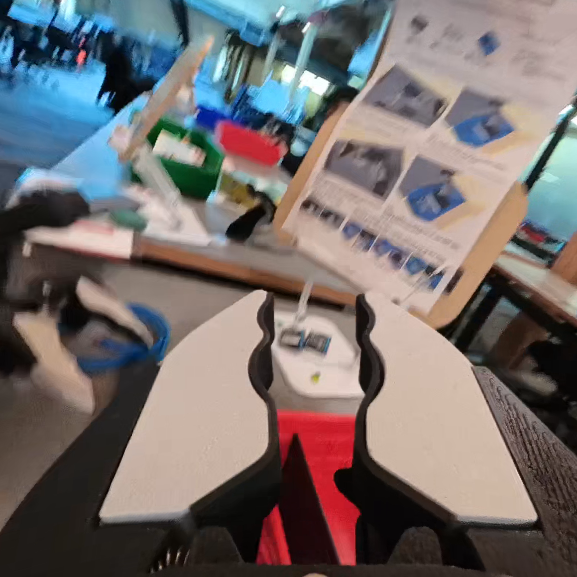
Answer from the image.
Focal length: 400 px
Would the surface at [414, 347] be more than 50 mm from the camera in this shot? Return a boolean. True
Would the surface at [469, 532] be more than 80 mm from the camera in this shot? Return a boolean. False
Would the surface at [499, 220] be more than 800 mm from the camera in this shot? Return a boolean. False
